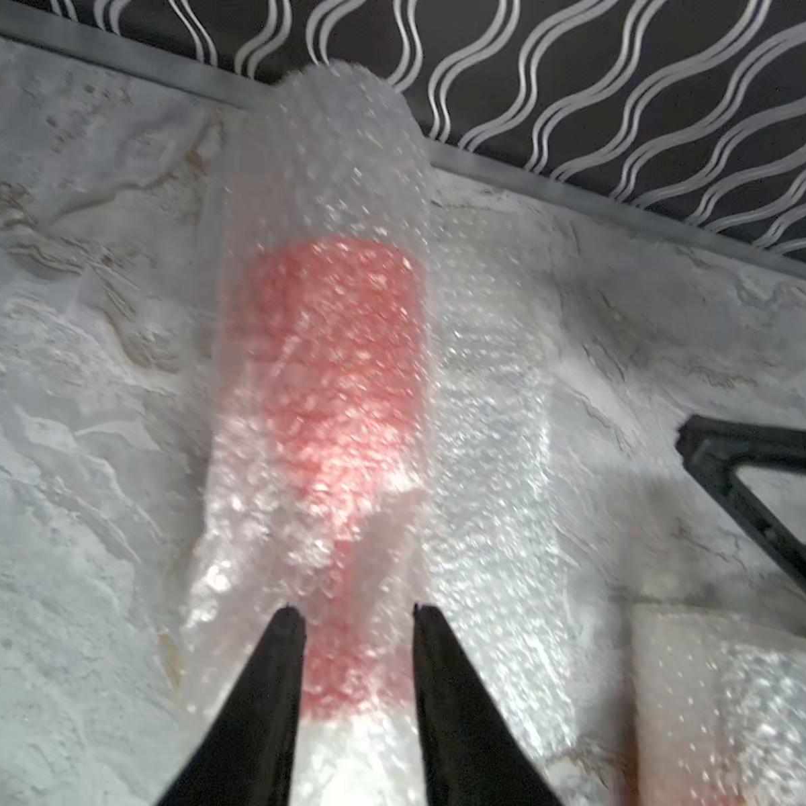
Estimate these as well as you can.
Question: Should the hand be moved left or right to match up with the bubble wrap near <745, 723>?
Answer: right

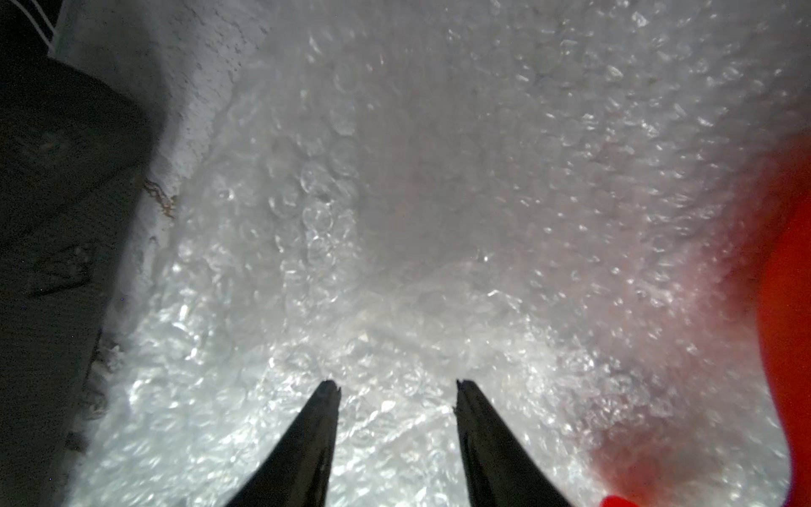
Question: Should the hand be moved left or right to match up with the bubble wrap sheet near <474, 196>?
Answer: right

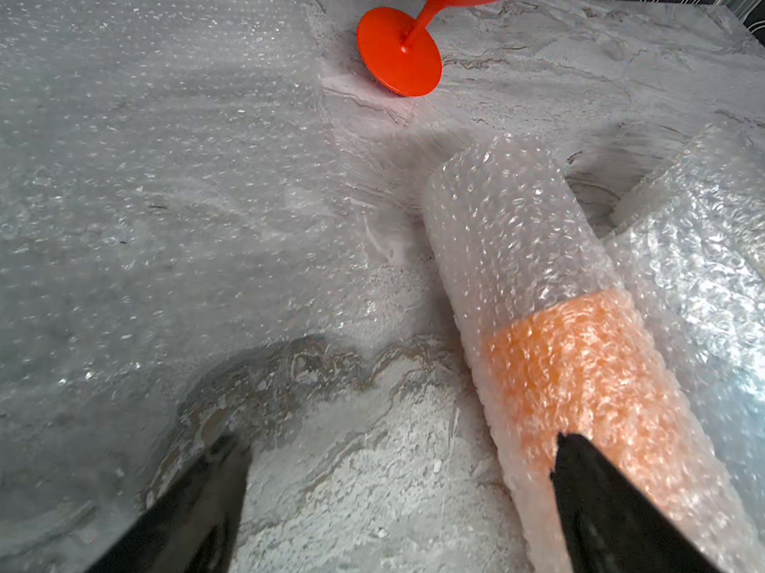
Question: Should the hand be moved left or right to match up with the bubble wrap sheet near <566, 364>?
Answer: right

